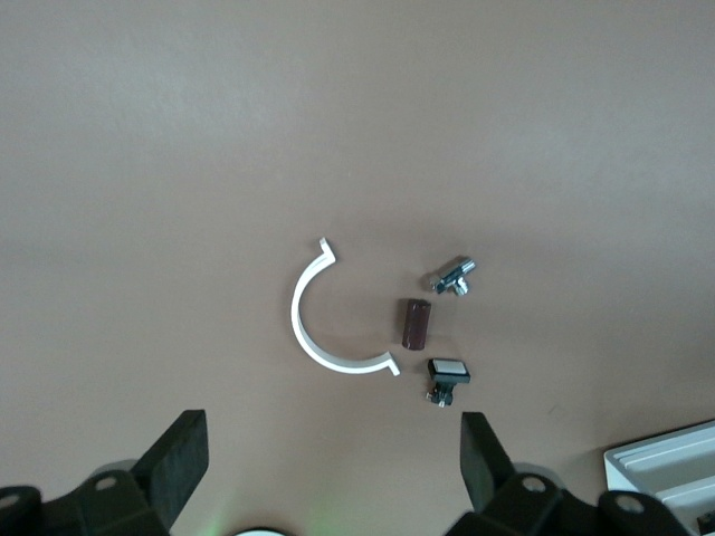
<question>In three-dimensional space, how far apart are the surface at (401, 78) and the surface at (461, 185)?</question>
<answer>14.4 centimeters.</answer>
<question>Please report the distance between the lens and the surface at (289, 357).</question>
<answer>57.0 centimeters.</answer>
<question>How long would a straight line from the surface at (472, 105) to the surface at (289, 357) be?</question>
<answer>38.7 centimeters.</answer>
<question>Estimate the distance from the camera to the surface at (461, 185).</question>
<answer>53.1 centimeters.</answer>
<question>What's the distance to the surface at (304, 59) from the camera position?</question>
<answer>47.9 centimeters.</answer>
<question>Given the surface at (283, 499) and the surface at (401, 78), return the one closer to the camera.</question>
<answer>The surface at (401, 78).</answer>
<question>Compute the depth of the surface at (472, 105) in camera coordinates.</question>
<answer>50.7 centimeters.</answer>
<question>Depth estimate for the surface at (542, 225), please.</question>
<answer>55.2 centimeters.</answer>
